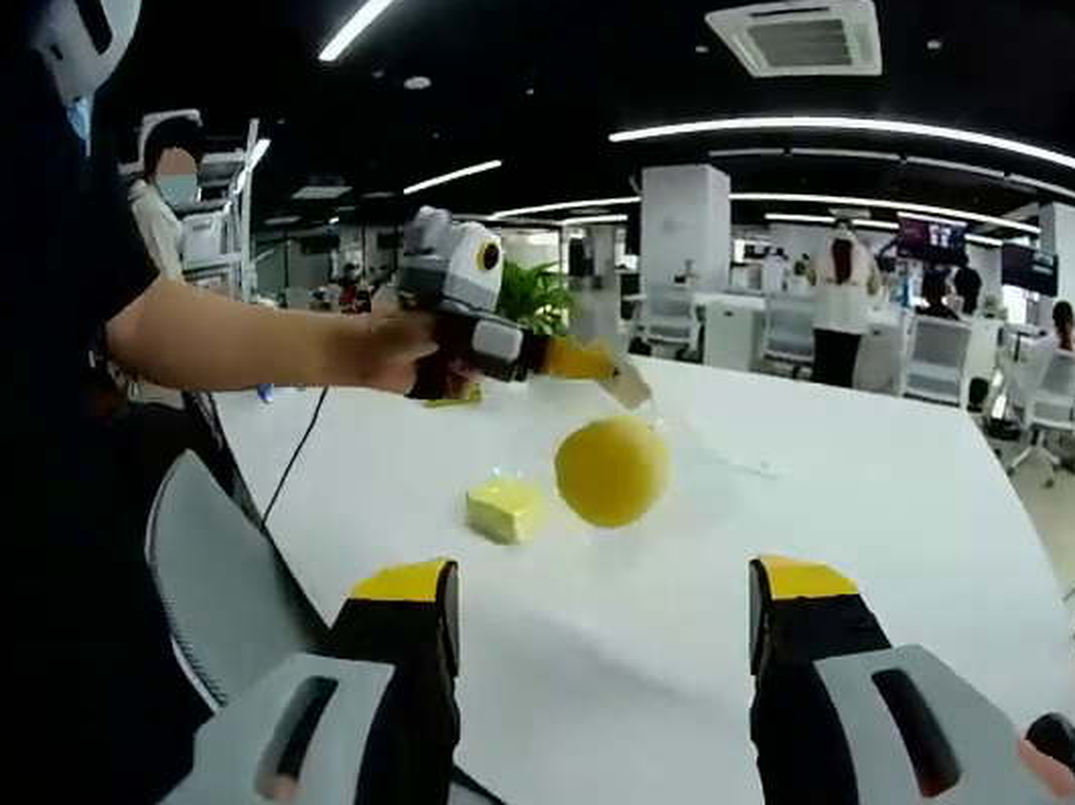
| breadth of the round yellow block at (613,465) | 3 inches. |
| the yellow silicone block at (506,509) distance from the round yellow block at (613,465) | 10 inches. |
